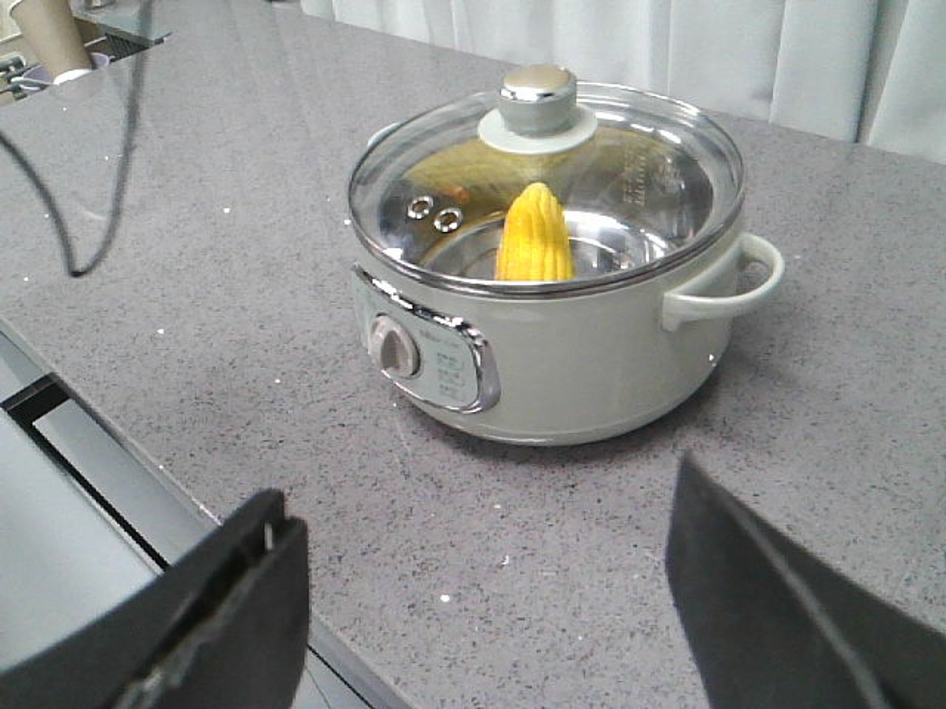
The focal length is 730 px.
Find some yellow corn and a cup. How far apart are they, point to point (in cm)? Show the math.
Yellow corn: pixel (534, 238), depth: about 47.0 cm
Cup: pixel (52, 37), depth: about 112.0 cm
Difference across the image: about 78.4 cm
Depth difference = 112.0 - 47.0 = 65.0 cm
Distance = sqrt(difference across the image^2 + depth difference^2) = sqrt(78.4^2 + 65.0^2) = 101.8 cm
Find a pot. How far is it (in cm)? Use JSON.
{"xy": [546, 355], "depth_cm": 38.2}
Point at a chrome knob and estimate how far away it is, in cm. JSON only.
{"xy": [537, 90], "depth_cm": 40.3}
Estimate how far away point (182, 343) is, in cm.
57.8
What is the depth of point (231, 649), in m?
0.087
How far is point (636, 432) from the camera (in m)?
0.462
